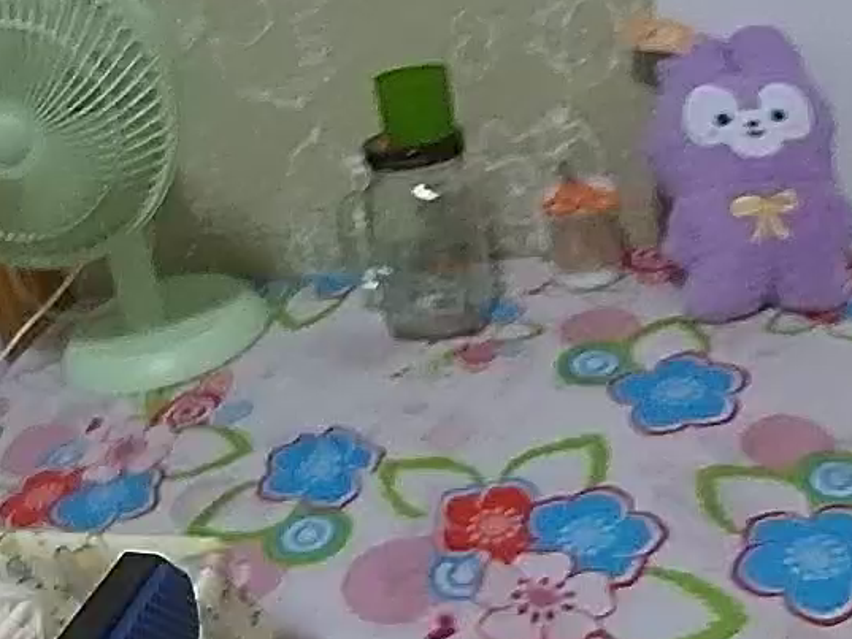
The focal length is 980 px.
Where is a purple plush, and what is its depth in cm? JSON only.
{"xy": [743, 133], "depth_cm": 66.5}
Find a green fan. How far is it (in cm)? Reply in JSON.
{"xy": [29, 91], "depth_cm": 52.0}
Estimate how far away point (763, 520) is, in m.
0.469
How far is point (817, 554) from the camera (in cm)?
44.2
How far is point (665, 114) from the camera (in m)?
0.696
